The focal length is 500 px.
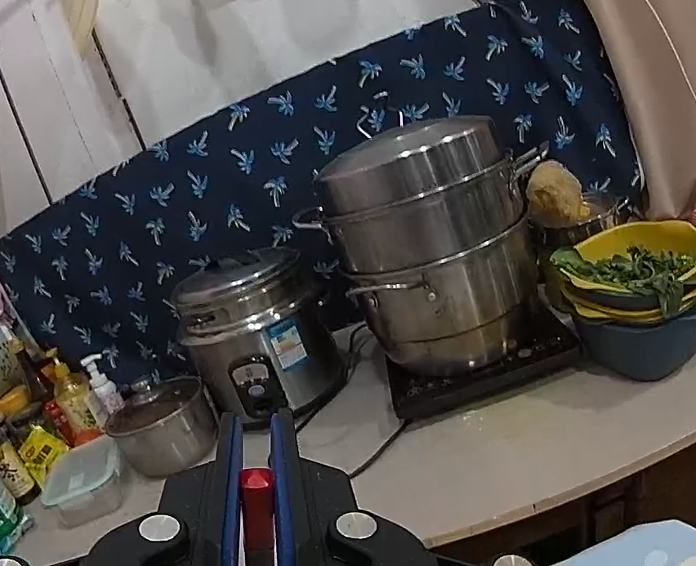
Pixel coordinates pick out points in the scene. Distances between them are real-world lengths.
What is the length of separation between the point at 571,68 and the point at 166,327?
3.332 ft

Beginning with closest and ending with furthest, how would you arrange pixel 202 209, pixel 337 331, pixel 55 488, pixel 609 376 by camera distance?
pixel 609 376, pixel 55 488, pixel 202 209, pixel 337 331

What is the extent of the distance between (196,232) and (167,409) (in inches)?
15.36

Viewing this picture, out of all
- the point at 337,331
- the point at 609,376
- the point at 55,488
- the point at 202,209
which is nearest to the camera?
the point at 609,376

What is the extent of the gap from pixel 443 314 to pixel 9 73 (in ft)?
3.77

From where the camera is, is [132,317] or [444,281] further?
[132,317]

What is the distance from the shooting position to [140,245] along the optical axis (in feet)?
3.29

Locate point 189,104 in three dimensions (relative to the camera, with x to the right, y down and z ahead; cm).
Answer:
(-33.4, -39.6, 102.5)

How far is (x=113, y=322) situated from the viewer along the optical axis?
108.3cm

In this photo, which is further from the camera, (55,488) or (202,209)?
(202,209)

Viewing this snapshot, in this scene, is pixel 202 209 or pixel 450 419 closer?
pixel 450 419

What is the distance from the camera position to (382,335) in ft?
2.40

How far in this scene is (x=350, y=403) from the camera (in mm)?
810

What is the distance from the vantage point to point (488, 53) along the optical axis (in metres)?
0.90

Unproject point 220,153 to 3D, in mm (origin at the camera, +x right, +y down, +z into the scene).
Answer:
(-243, -255, 942)

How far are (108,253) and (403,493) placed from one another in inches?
31.59

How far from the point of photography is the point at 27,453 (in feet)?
2.63

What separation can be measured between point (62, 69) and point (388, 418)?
3.434ft

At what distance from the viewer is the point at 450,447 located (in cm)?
61.6

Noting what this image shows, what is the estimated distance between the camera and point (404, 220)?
0.62 metres

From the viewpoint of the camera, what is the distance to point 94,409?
914 millimetres

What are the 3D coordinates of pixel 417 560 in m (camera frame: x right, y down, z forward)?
(0.012, 0.042, 0.069)

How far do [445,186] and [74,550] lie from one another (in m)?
0.73
